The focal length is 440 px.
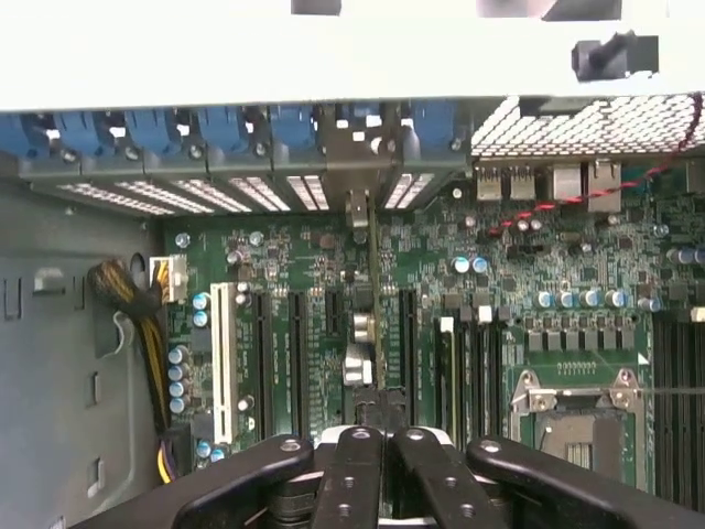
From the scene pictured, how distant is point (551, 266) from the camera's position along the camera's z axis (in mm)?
244

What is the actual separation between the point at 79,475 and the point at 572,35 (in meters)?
0.226

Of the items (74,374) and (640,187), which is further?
(640,187)

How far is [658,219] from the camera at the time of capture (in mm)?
244

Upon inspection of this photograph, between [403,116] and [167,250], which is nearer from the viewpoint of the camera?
[403,116]

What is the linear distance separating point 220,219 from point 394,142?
0.458ft

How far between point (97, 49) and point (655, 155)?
23.4cm

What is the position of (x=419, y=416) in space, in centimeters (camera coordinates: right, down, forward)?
(3.8, 8.1, 24.1)

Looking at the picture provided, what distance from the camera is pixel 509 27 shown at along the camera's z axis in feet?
0.309

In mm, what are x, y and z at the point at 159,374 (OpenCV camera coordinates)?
(-104, 56, 233)

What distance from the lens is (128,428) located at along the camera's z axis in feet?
0.700

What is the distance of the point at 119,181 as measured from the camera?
14.6cm

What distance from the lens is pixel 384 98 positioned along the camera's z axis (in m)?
0.096

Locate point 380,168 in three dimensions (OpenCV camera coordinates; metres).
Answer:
(0.009, -0.032, 0.138)

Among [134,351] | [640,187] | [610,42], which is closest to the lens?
[610,42]

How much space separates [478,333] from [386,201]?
0.302 ft

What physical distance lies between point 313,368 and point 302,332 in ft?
0.074

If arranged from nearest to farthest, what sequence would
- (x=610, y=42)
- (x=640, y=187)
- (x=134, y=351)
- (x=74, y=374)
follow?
(x=610, y=42)
(x=74, y=374)
(x=134, y=351)
(x=640, y=187)

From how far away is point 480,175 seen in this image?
228 millimetres

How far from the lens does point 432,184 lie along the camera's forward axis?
6.69 inches

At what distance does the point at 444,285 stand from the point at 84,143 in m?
0.182

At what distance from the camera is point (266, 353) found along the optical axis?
241 millimetres

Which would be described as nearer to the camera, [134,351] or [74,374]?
[74,374]
